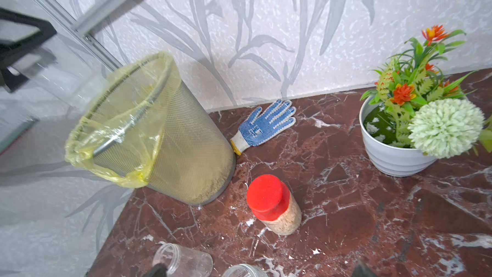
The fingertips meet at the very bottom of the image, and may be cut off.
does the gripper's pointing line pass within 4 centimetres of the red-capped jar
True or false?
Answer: False.
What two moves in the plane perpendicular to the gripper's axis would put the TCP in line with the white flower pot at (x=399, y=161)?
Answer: 22.1 centimetres right, then 3.6 centimetres down.
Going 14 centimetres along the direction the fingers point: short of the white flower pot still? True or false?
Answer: True.
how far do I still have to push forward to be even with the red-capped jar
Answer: 16.9 centimetres.
